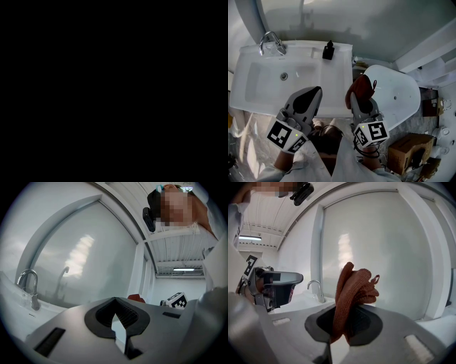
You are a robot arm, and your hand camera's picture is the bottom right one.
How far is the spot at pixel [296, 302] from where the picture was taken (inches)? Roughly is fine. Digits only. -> 23
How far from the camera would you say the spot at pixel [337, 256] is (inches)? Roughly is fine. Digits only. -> 30
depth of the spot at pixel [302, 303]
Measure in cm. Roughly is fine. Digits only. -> 62
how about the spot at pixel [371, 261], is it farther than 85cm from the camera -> Nope
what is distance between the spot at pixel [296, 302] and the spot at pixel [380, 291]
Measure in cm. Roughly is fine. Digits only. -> 97
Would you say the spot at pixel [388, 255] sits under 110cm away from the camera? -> Yep
